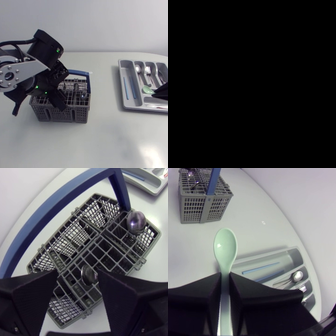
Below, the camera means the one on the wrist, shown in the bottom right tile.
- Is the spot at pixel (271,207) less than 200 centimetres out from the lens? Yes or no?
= Yes.
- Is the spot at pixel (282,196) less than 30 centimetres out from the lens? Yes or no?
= No.
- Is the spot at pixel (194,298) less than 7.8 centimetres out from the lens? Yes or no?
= Yes.
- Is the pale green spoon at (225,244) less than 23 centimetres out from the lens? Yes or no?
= Yes.
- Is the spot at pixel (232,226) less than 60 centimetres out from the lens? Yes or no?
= Yes.
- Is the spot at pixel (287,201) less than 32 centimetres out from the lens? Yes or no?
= No.
